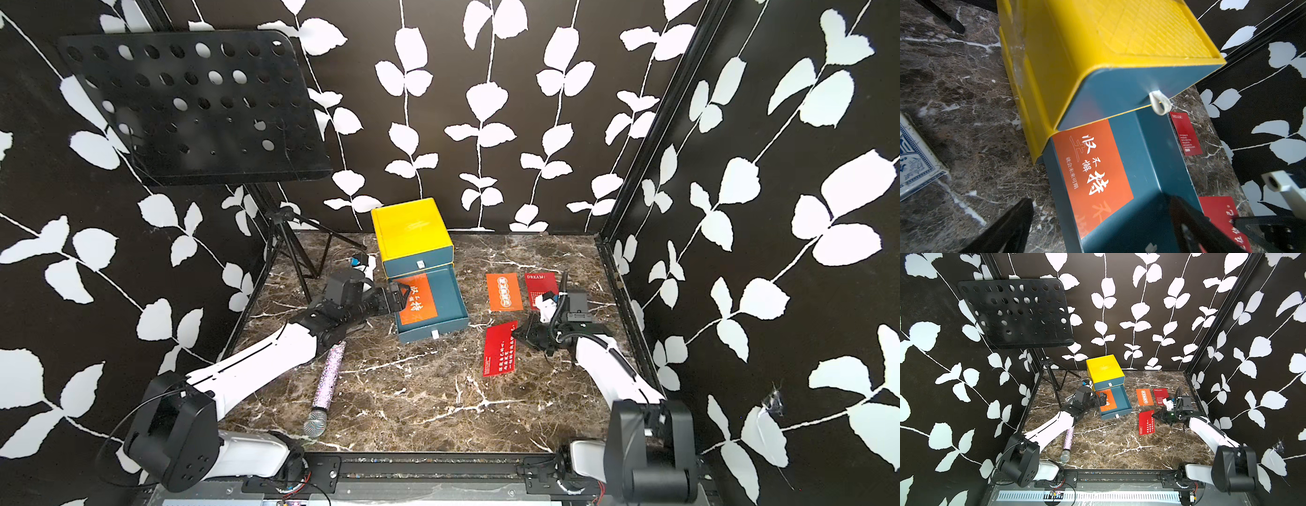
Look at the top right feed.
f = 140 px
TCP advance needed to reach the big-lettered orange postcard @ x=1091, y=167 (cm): 8.5
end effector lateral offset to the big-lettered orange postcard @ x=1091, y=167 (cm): 1.1 left
